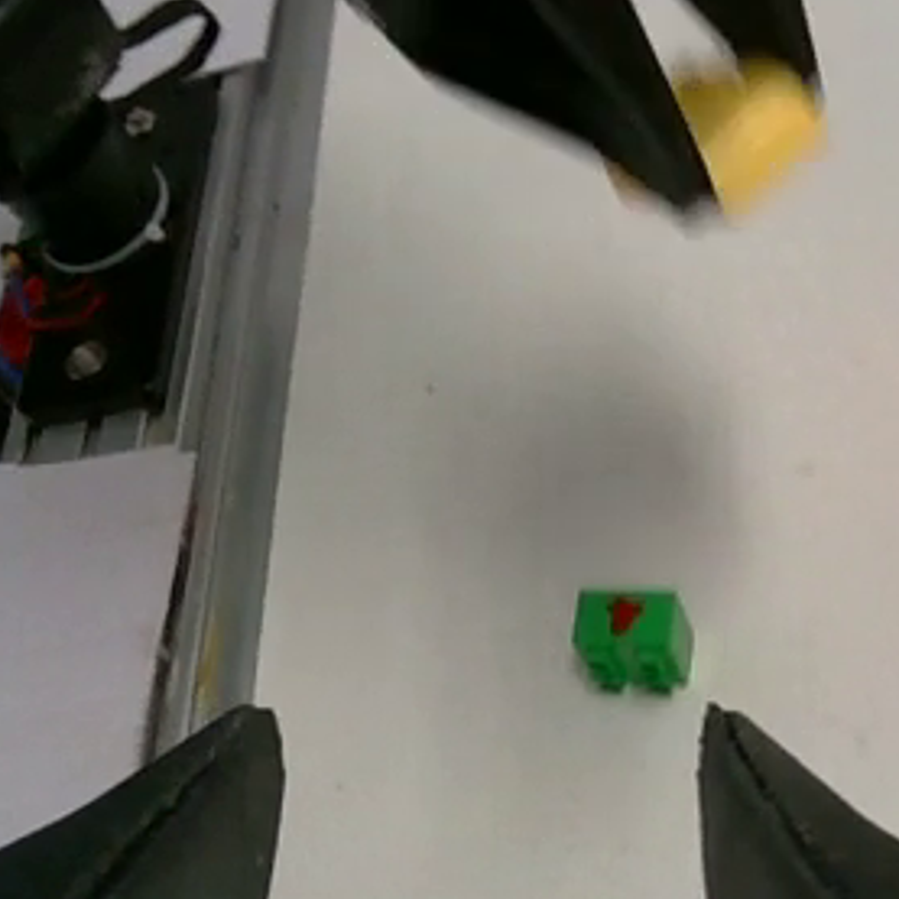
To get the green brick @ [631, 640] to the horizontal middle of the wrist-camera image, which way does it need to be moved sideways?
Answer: left
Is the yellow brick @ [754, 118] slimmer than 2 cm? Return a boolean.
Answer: false
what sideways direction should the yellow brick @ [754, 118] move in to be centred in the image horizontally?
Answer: left
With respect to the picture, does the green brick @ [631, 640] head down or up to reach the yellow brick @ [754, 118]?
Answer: up
